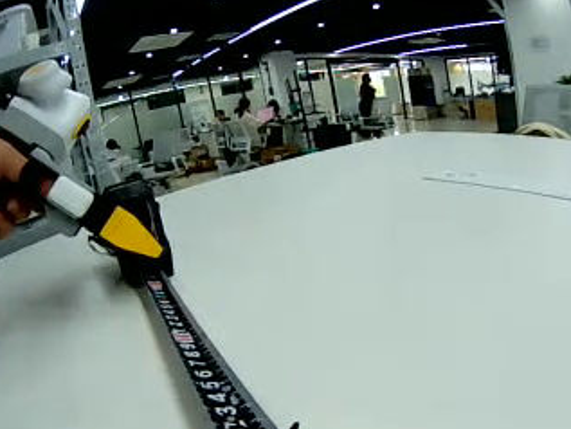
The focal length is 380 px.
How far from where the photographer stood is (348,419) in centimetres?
13.1

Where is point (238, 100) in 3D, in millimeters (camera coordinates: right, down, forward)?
(-699, -1790, 5708)

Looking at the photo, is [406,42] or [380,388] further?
[406,42]

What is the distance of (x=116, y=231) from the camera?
0.890ft

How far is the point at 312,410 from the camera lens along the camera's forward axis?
0.457 feet

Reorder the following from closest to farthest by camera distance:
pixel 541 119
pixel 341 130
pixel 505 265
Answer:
pixel 505 265, pixel 541 119, pixel 341 130

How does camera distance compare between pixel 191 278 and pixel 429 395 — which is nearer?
pixel 429 395

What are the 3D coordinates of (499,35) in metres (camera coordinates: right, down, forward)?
(3.435, -2.985, 4.938)

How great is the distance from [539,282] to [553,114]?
1.081m

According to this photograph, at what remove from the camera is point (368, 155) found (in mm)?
786

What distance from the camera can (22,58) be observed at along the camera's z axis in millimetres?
869

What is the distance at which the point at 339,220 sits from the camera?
0.378m

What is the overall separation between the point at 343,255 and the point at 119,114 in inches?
226.37

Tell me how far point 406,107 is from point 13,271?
5.710 m

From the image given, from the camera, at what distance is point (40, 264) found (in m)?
0.441

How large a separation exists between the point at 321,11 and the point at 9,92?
523.2cm

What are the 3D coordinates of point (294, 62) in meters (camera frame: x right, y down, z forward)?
(0.167, -2.401, 5.659)

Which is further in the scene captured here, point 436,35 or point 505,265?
point 436,35

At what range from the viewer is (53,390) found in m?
0.168

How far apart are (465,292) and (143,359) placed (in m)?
0.192

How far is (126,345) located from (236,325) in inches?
2.78

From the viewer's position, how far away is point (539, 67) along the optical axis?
12.901 ft

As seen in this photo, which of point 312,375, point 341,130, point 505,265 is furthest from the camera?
point 341,130
